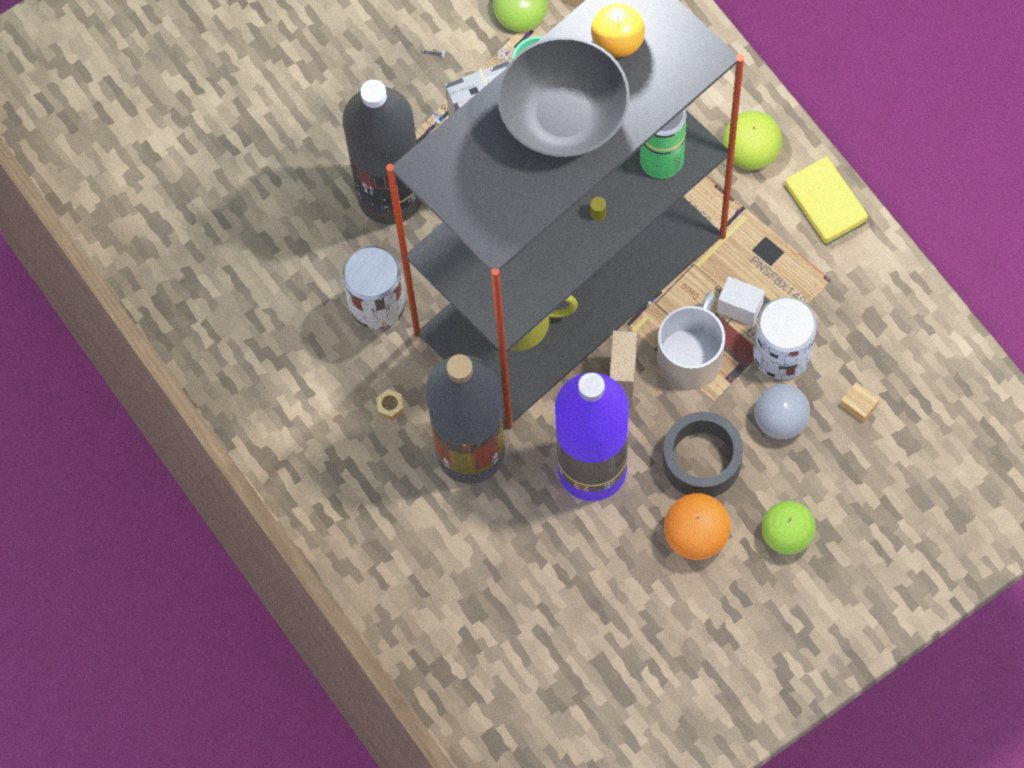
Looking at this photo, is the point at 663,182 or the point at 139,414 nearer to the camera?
the point at 663,182

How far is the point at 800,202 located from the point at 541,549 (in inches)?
22.51

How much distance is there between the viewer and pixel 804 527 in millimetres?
3655

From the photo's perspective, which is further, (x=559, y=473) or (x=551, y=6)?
(x=551, y=6)

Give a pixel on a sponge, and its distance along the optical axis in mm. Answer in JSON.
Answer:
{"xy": [826, 201], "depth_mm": 3838}

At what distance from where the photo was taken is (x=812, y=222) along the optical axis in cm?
383.8

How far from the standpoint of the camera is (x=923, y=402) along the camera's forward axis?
12.355 ft

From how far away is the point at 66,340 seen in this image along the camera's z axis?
177.63 inches

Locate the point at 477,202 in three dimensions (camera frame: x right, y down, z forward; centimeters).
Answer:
(-3.9, -20.3, 330.6)

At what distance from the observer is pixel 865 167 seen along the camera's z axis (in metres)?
4.57

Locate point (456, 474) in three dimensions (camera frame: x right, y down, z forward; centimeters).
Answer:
(-7.0, 11.4, 372.0)

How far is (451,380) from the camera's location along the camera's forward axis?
3.48m

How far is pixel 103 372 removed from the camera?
441.1 centimetres

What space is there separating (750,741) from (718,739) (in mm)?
39

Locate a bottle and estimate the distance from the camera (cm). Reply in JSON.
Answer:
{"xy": [377, 146], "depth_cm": 364.8}

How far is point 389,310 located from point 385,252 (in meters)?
0.08

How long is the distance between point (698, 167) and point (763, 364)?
0.990 ft

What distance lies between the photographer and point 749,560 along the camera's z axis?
3.70 meters

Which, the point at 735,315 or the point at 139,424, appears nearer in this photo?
the point at 735,315
